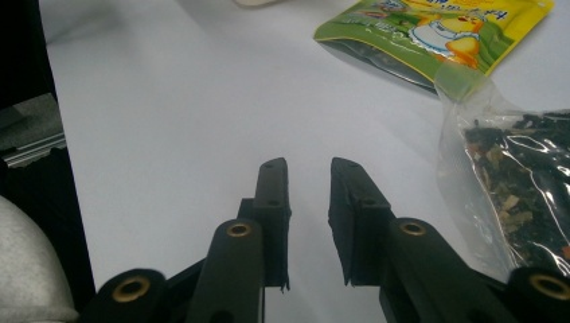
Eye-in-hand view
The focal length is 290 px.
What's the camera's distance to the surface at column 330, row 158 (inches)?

7.3 in.

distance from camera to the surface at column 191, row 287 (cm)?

6.6 cm.

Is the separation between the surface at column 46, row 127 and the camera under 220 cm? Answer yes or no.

Yes.

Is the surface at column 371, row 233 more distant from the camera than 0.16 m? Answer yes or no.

No.

